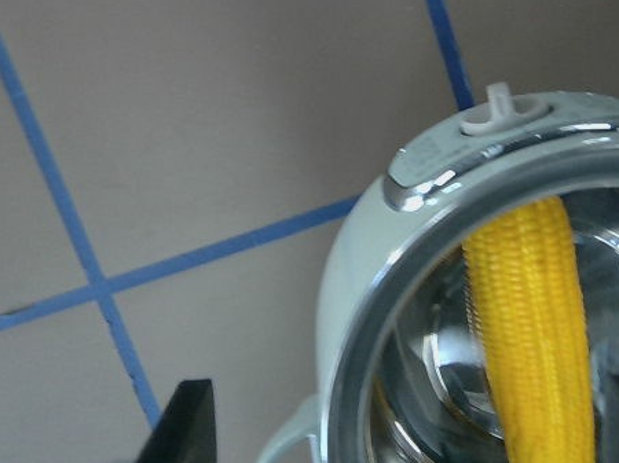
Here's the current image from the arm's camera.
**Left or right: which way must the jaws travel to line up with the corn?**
right

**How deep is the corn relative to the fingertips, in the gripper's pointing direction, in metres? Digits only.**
0.129

